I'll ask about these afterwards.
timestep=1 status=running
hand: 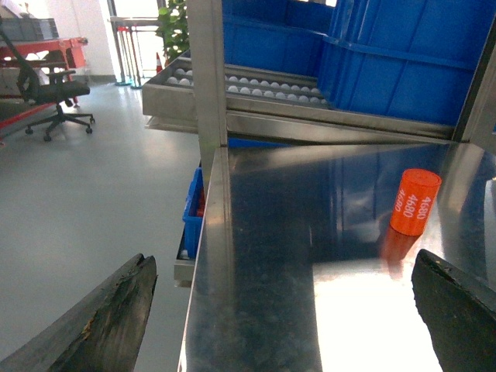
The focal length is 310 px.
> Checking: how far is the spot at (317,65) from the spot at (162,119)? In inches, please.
about 28.6 inches
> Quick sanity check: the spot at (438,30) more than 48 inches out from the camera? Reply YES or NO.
NO
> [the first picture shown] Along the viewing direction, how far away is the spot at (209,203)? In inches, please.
about 20.2 inches
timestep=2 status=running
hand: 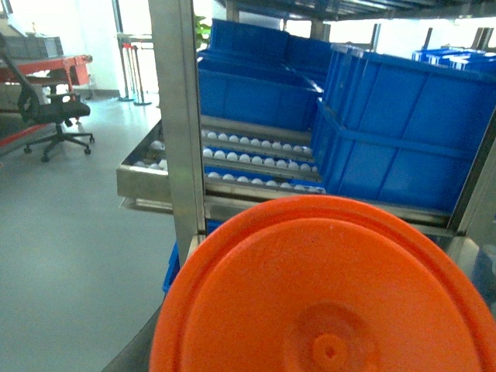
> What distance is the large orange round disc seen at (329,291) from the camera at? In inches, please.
about 3.2 inches
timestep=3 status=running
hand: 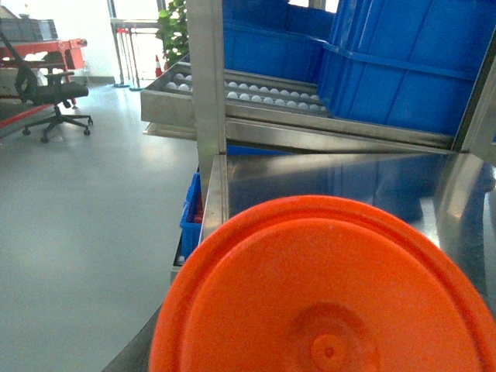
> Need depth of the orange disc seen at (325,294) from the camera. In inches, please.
about 3.3 inches
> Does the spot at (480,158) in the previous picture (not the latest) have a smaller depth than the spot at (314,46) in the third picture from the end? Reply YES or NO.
YES
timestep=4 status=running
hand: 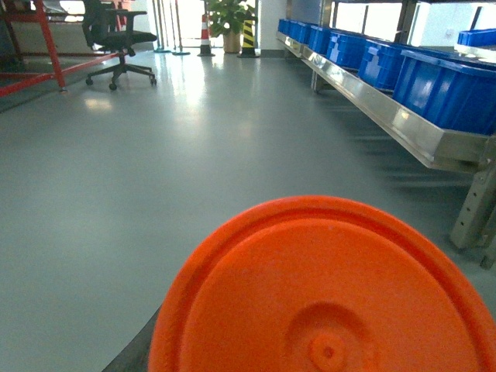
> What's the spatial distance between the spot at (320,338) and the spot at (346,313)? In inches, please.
about 0.4 inches
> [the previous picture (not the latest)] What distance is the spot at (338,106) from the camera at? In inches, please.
about 31.5 inches
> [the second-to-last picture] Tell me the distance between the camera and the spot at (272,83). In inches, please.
about 44.2 inches
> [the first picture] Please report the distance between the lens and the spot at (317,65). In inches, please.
about 47.4 inches
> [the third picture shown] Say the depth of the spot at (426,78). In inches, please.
about 29.2 inches
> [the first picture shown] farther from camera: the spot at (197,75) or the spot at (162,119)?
the spot at (162,119)
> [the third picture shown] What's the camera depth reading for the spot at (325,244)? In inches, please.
about 3.2 inches
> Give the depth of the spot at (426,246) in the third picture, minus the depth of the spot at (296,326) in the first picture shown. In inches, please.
-9.0 inches
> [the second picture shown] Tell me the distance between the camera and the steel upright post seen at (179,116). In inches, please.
about 21.4 inches
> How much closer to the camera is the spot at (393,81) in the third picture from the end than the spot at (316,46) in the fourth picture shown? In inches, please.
56.0 inches
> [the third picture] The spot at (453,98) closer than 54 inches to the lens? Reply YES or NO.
YES
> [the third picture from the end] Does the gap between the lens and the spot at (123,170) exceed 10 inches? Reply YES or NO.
YES
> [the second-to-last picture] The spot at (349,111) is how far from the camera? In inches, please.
about 31.2 inches
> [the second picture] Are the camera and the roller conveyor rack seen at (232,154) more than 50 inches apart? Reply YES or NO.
NO
